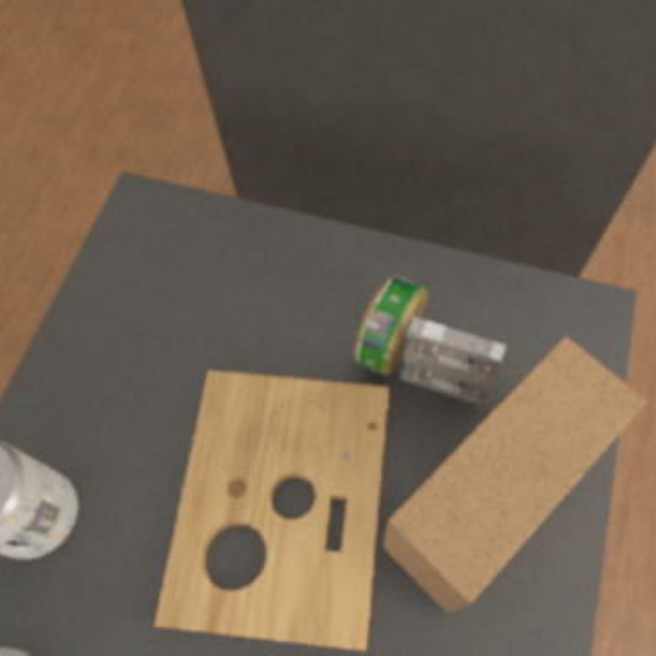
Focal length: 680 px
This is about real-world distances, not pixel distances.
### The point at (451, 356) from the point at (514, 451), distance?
Roughly 10.6 centimetres.

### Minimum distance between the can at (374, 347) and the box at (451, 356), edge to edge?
Roughly 0.5 centimetres.

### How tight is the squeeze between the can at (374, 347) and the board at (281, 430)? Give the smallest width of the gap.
Roughly 1.1 centimetres.

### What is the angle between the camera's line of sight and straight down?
Roughly 25°.

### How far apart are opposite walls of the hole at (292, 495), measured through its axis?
Roughly 3.9 centimetres.

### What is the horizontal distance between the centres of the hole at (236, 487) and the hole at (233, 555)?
Roughly 5.4 centimetres.

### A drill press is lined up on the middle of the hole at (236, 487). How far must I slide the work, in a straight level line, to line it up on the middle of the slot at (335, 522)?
Roughly 8.9 centimetres.

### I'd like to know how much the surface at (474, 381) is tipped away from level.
Roughly 90°.

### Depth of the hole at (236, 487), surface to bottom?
Roughly 0.8 centimetres.

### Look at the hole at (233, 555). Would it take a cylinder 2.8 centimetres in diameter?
Yes.

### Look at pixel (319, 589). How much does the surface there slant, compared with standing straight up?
Roughly 90°.

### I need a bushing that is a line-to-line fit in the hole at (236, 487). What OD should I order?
Roughly 1.7 centimetres.

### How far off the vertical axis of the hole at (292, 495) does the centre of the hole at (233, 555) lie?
Roughly 6.6 centimetres.

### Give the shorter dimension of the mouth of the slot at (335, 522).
Roughly 1.4 centimetres.

